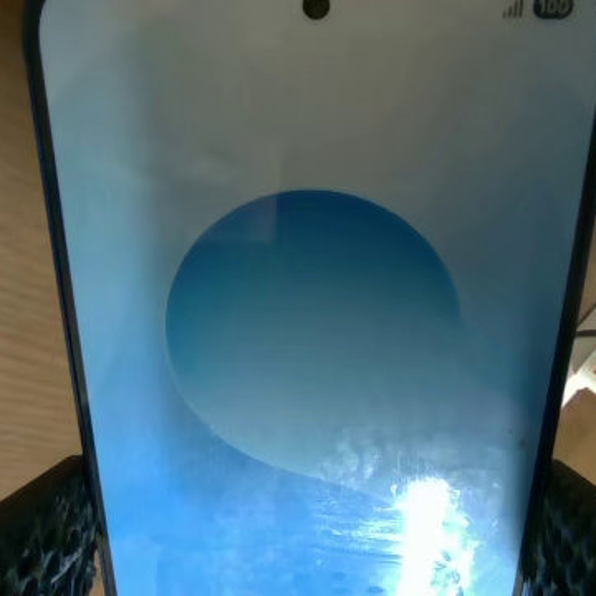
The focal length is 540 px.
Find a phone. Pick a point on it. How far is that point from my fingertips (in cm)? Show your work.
Where the fingertips would meet: pixel (314, 489), depth: about 9.5 cm
Phone: pixel (322, 158), depth: about 7.2 cm
Ahead = object depth - fingertip depth = 7.2 - 9.5 = -2.3 cm
Right of the fingertips: about 0.1 cm
Down from the fingertips: about -5.2 cm
Straight-line distance = sqrt(ahead^2 + right^2 + down^2) = sqrt((-2.3)^2 + 0.1^2 + (-5.2)^2) = 5.7 cm
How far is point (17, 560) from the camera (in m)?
0.07
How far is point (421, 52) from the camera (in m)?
0.07
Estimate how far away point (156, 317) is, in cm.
8.0
